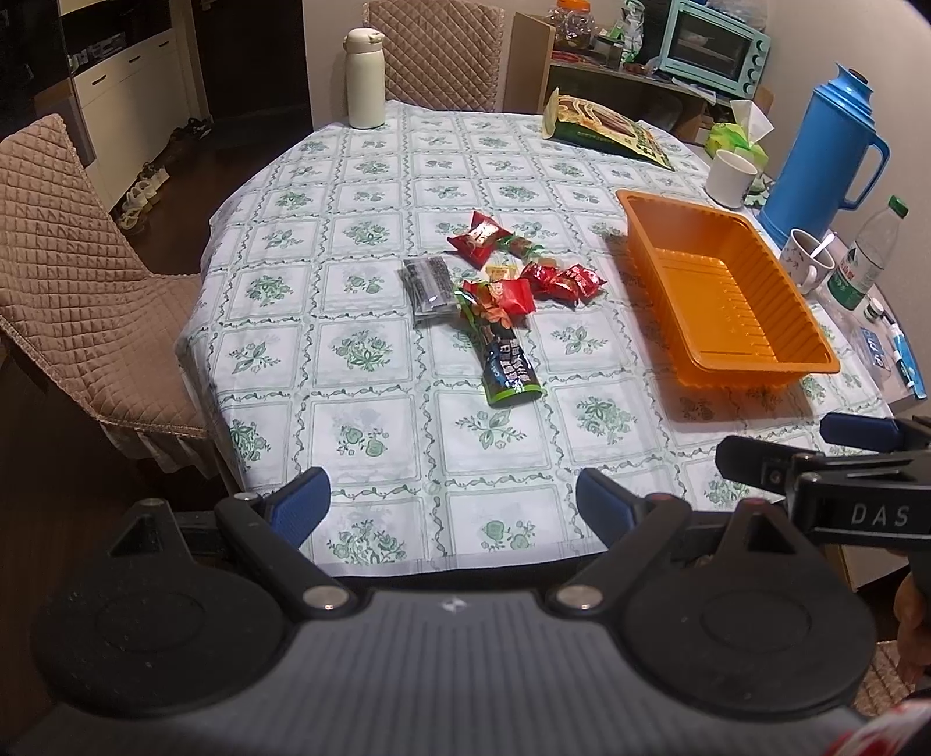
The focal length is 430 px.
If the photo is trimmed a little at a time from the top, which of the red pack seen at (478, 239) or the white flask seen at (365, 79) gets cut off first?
the white flask
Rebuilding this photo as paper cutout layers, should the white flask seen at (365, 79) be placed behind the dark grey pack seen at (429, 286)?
yes
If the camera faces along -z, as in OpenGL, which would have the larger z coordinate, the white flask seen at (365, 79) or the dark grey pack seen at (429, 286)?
the dark grey pack
